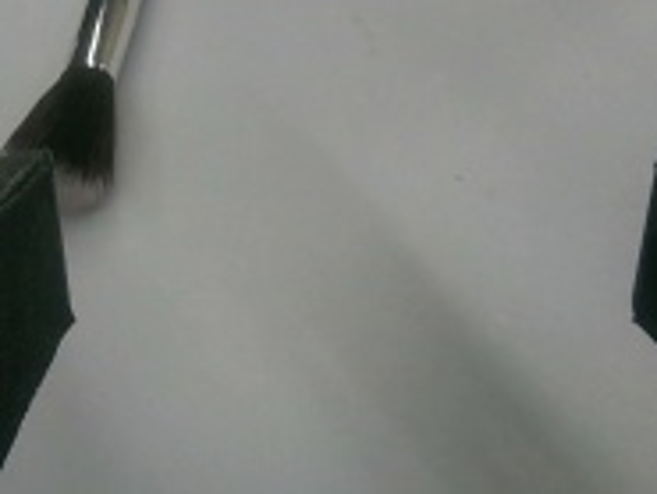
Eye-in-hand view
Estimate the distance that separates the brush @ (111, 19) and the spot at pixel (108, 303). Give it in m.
0.076 meters

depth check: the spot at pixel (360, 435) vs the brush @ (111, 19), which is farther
the brush @ (111, 19)

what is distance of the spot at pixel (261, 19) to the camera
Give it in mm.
194 millimeters

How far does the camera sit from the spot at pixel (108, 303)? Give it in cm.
16.5 centimeters

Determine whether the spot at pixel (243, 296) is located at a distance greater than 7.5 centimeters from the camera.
yes

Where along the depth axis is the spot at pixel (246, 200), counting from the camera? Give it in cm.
17.2 centimeters

